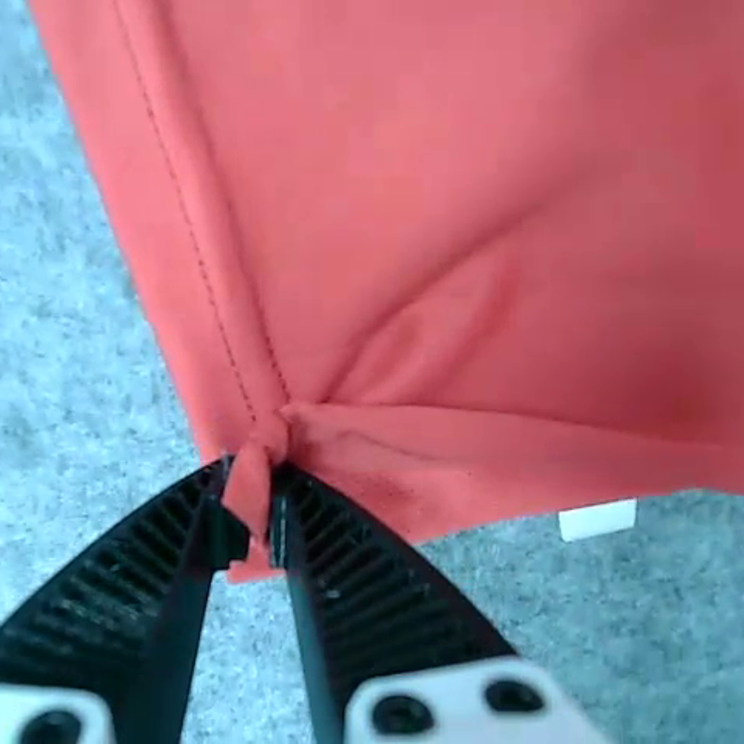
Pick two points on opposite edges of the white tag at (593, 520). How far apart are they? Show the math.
True size ≈ 1.6 cm
Endpoints: (560, 527), (636, 513)
Apparent size = sqrt((636 - 560)^2 + (527 - 513)^2) = 77 px
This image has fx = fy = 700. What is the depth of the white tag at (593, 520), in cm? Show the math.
Distance from the camera = focal length * true size / apparent size = 700 * 1.6 / 77 = 14.5 cm
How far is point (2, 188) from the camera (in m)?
0.127
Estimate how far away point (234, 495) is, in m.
0.118
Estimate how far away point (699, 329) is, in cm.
12.6
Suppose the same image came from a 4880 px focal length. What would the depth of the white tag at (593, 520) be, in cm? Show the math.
Distance from the camera = focal length * true size / apparent size = 4880 * 1.6 / 77 = 101.4 cm
